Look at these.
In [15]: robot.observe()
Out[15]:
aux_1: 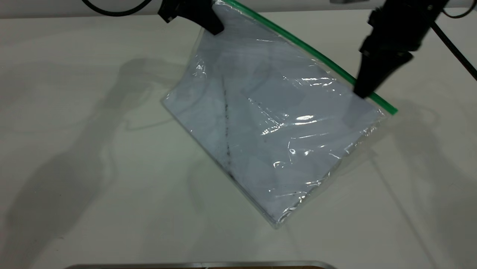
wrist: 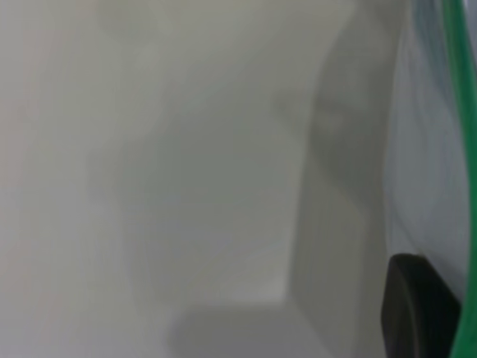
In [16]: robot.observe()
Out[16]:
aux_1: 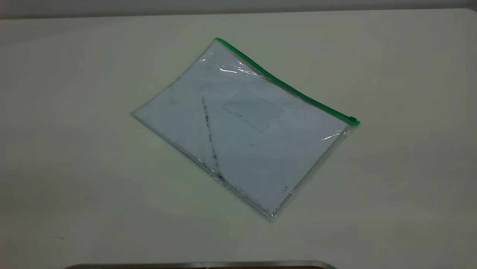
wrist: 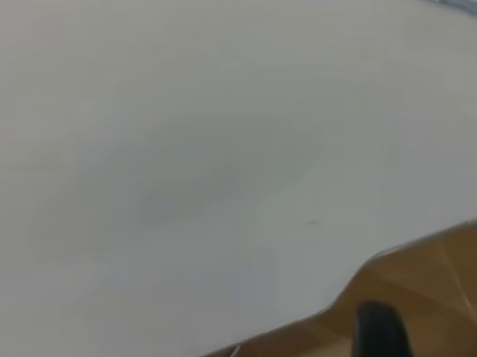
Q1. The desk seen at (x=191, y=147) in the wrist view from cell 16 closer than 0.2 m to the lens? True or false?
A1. False

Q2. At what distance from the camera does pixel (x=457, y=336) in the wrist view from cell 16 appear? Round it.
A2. Approx. 1.28 m

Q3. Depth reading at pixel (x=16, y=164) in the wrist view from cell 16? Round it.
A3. Approx. 0.46 m

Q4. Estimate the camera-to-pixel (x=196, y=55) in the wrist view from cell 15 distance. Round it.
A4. Approx. 0.25 m

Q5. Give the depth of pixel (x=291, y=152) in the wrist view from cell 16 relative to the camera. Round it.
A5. Approx. 0.46 m

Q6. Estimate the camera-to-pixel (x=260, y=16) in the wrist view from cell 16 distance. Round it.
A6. Approx. 0.49 m

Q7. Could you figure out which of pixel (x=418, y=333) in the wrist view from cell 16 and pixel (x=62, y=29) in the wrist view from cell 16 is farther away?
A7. Pixel (x=418, y=333) in the wrist view from cell 16

